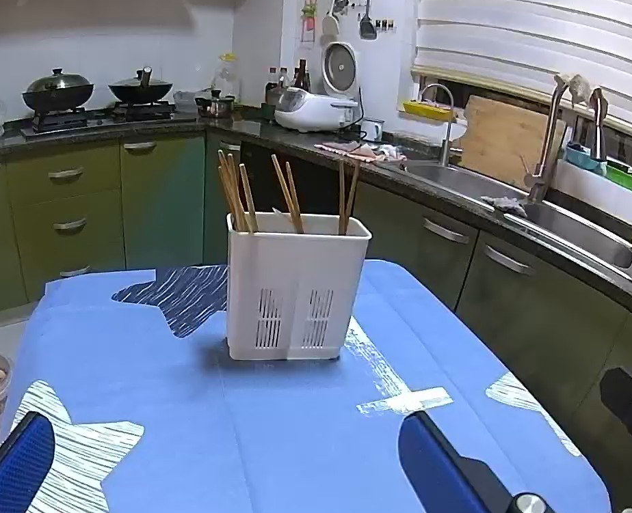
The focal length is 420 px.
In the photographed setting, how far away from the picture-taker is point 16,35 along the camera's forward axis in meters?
1.43

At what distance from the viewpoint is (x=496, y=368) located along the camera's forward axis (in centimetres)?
52.3

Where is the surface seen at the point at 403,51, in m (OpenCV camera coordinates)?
(0.402, -0.860, 1.610)

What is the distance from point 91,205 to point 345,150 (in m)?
1.03

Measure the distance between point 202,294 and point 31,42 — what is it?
1.84 m

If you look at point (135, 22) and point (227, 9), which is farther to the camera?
point (227, 9)

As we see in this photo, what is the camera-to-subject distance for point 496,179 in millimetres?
1354

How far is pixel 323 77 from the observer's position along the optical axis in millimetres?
1838

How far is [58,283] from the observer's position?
0.56 metres

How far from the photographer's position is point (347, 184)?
1.23 m

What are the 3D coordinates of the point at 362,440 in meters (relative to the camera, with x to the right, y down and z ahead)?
(0.052, 0.176, 0.382)

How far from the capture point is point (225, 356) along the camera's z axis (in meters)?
0.47

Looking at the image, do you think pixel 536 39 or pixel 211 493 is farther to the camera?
pixel 536 39

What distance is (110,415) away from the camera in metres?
0.35

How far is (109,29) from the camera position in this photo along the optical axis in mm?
1748

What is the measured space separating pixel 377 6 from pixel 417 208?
111.9 centimetres

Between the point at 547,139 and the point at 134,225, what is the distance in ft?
5.40

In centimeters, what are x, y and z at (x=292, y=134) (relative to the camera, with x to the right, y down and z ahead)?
(-7.8, -47.4, 159.7)

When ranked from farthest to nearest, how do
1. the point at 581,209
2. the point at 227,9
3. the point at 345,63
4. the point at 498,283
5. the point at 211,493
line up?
1. the point at 227,9
2. the point at 345,63
3. the point at 581,209
4. the point at 498,283
5. the point at 211,493

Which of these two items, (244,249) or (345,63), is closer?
(244,249)

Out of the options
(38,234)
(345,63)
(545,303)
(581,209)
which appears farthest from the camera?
(345,63)

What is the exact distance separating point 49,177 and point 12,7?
0.99 metres

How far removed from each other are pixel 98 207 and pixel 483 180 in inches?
57.91
